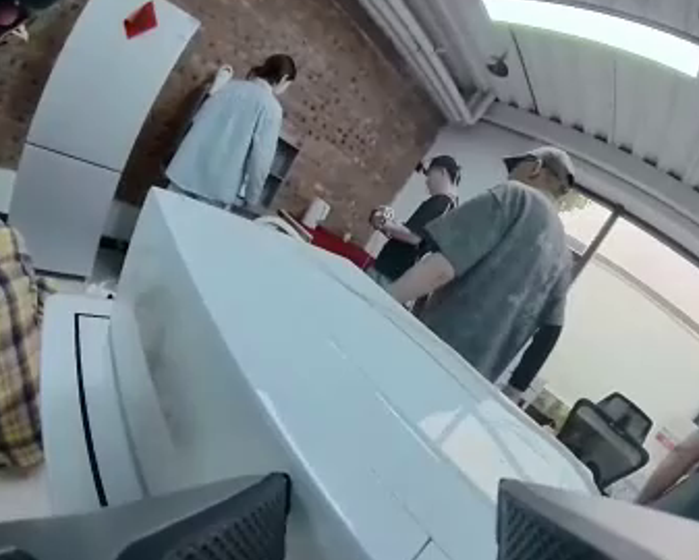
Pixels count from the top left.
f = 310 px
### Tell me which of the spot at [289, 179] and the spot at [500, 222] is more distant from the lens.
The spot at [289, 179] lies farther out.

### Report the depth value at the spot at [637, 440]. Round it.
Looks like 1.1m.

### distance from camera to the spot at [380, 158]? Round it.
3.2m.

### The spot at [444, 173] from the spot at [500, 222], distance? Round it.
roughly 1.3m

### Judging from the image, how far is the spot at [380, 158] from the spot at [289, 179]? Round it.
Somewhere around 1.0m.

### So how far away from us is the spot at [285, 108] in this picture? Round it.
Close to 2.4m.

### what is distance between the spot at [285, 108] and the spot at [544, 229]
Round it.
My estimate is 2.3m.

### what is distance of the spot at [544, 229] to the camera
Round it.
Roughly 0.8m.

